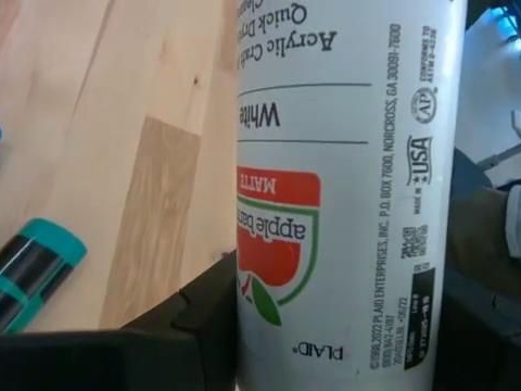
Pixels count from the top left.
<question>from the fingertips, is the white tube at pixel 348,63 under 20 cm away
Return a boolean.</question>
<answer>true</answer>
